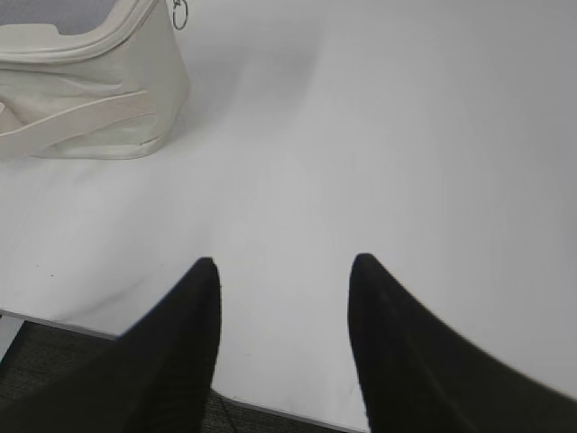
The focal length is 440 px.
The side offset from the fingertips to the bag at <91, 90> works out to 16.4 centimeters left.
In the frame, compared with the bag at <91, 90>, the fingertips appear lower.
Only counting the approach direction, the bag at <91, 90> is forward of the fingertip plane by 29.9 centimeters.
